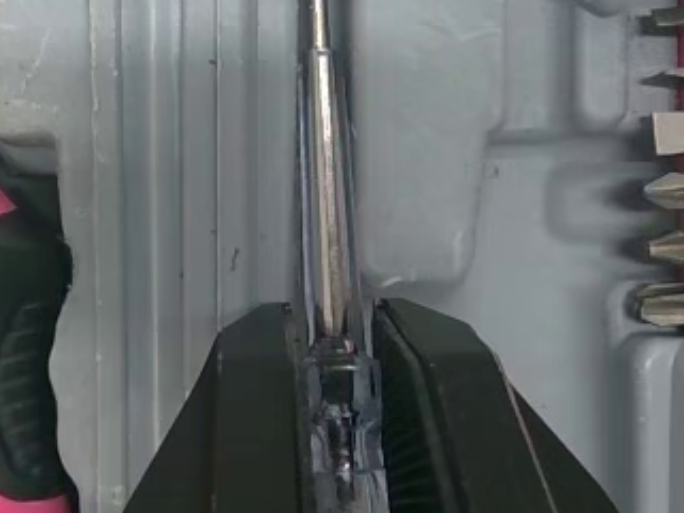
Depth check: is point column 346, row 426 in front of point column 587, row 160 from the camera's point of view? Yep
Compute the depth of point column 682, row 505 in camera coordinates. The camera is 11.5 cm from point column 682, row 505.
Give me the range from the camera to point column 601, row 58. It's roughly 11.7 cm from the lens.
